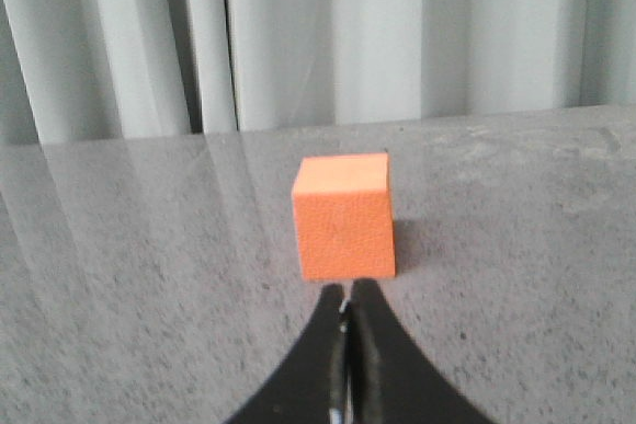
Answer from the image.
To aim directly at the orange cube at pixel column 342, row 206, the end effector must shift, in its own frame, down.
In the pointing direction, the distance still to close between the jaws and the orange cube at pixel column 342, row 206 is 19 cm.
